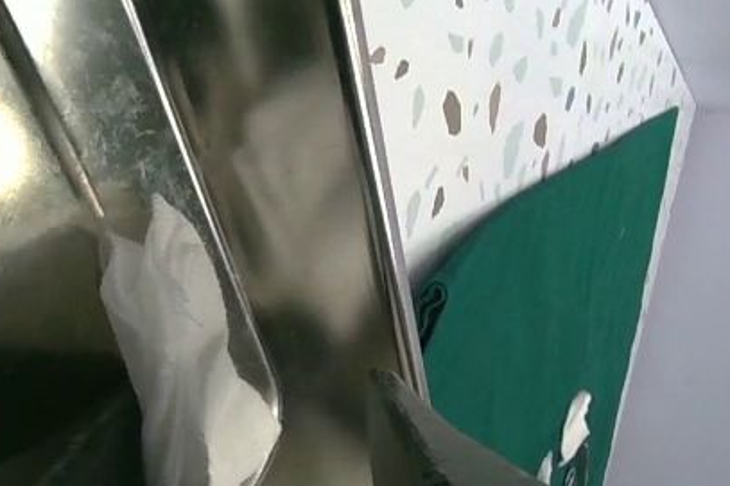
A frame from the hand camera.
I want to know the distance between the gripper fingertips and the white gauze at [174, 382]. Measure in inches. Roughly is fine.
approximately 1 inch

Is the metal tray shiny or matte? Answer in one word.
Shiny

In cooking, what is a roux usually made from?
Flour and fat

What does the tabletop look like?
White with a speckled terrazzo pattern

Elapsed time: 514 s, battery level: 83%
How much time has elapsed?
514 s

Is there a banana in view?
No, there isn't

